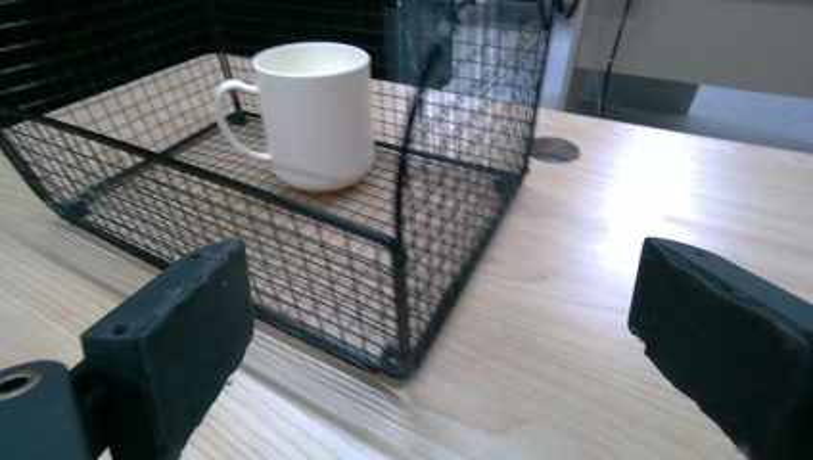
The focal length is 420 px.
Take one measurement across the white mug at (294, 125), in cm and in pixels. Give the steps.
Physical span ≈ 11.1 cm
Edges: (294, 45), (294, 184)
Span in pixels = 184 - 45 = 139 px
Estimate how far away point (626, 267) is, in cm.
26.2
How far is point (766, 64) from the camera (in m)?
1.206
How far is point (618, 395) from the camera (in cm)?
20.0
